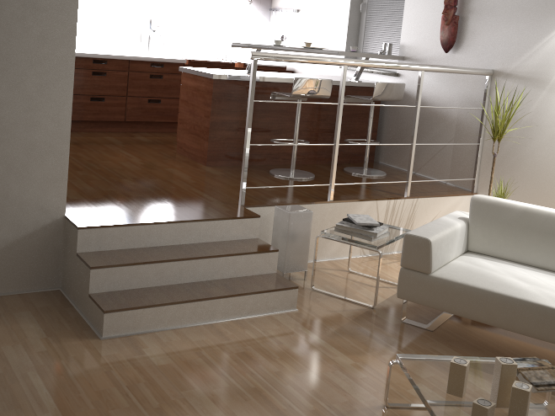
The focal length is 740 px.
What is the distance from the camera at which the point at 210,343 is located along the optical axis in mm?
3978

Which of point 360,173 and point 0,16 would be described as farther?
point 360,173

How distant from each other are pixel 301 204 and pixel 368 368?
169cm

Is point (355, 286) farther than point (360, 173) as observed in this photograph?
No

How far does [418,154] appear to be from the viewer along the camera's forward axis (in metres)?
6.84

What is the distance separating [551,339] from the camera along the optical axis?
3923mm

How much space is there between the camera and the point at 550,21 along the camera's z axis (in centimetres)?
553

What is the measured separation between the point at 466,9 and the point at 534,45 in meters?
0.81

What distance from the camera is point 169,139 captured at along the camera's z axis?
747 centimetres

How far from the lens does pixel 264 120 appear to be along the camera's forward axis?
21.2ft

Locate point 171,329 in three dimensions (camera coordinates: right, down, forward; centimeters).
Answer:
(-57, 65, 409)

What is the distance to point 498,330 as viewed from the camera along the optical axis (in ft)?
14.9

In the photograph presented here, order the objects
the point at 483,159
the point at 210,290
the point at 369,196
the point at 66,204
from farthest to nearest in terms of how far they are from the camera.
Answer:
1. the point at 483,159
2. the point at 369,196
3. the point at 66,204
4. the point at 210,290

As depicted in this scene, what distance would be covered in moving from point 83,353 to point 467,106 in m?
3.98

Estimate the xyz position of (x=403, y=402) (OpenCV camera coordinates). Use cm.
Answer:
(59, 89, 357)

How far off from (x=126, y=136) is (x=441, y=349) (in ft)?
14.1

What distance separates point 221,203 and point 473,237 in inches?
65.6

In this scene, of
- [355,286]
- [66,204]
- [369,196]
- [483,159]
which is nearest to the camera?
[66,204]

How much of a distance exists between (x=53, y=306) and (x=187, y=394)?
1.21 metres

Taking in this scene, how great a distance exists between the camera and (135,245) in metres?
4.41

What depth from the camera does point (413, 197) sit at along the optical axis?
5.88 meters

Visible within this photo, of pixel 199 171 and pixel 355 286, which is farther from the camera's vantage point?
pixel 199 171

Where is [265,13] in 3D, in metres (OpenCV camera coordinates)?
(-0.14, -2.37, 8.82)
